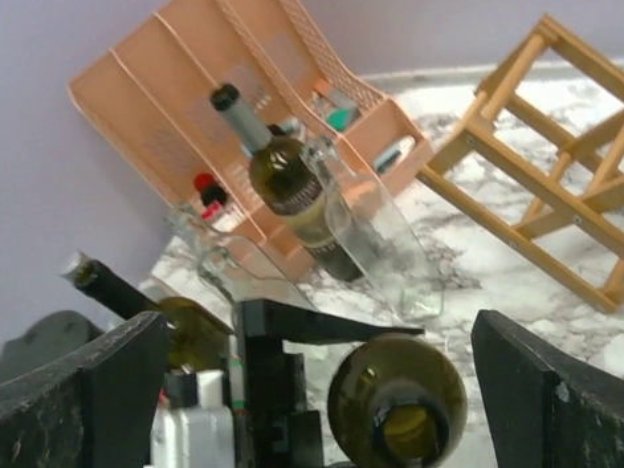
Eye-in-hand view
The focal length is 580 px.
> After a horizontal flip of this photo, the wine bottle located at (200, 333) would be on which side of the gripper: right or left?
right
> For someone facing the lens head-on, which arm, left or right, would have to reach across their body to touch the wine bottle located at (200, 333)?
left
